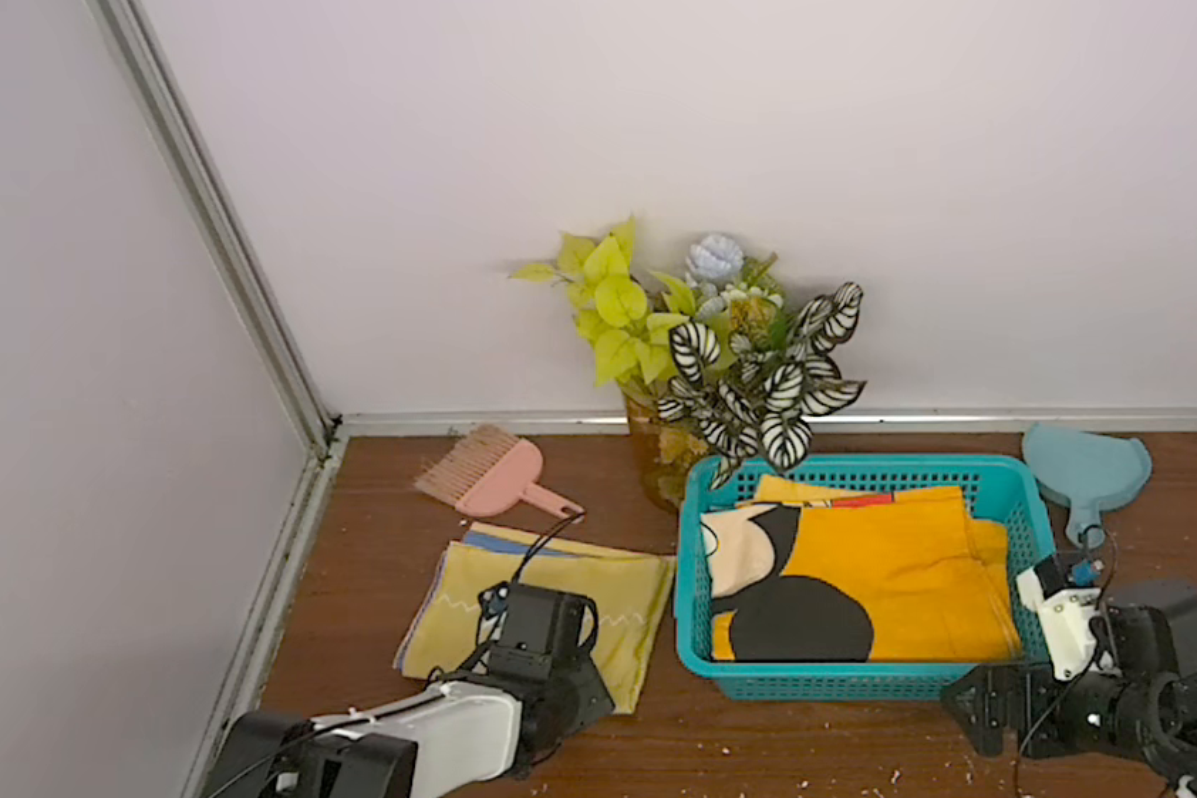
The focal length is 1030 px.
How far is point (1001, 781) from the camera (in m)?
0.944
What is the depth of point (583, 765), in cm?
95.4
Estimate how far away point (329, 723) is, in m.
0.535
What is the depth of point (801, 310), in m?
0.972
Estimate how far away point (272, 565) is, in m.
1.175
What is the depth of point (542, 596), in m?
0.788
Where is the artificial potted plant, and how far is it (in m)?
(729, 357), 0.932 m
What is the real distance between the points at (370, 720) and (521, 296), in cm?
54.3
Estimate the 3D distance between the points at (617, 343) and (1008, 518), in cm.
43.5
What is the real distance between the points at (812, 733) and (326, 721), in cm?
53.7
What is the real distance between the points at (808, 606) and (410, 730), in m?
0.494
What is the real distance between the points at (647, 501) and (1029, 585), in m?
0.510
